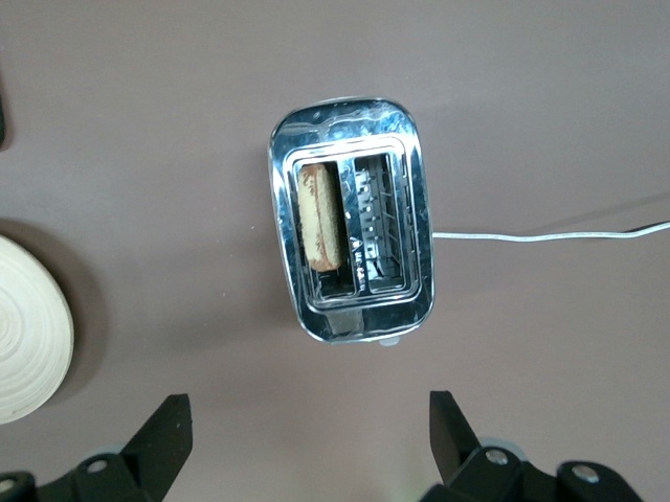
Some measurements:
Q: What horizontal direction, left or right, takes the plate seen at x=31, y=329 to the toaster in this picture?
A: left
B: right
A: B
Q: If the plate seen at x=31, y=329 stays put, which way does the bread go to reach it, right or left?
A: left
B: right
A: A
Q: Tell me whether the plate seen at x=31, y=329 needs to go down or up in the image to reach the bread.
A: down
B: up
A: B
Q: Fingers open to 70 mm. Is the toaster narrow enough for them?
A: No
B: Yes
A: A
Q: The toaster is the goal: which vertical direction on screen gets the plate seen at x=31, y=329 there?
A: down
B: up
A: B
